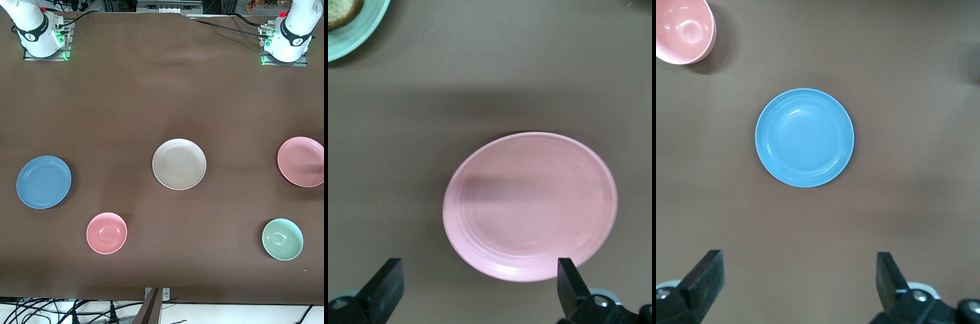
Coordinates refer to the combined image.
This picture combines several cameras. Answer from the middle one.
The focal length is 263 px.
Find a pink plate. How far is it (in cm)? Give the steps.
Position in the image: (529, 206)
Opposite edges: (443, 206), (617, 206)
Span in pixels = 617 − 443 = 174 px
Actual span ≈ 19.8 cm
Distance from the camera = focal length × actual span ÷ span in pixels = 263 × 19.8 ÷ 174 = 29.9 cm
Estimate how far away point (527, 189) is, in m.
0.313
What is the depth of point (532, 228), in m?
0.334
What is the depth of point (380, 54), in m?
0.252
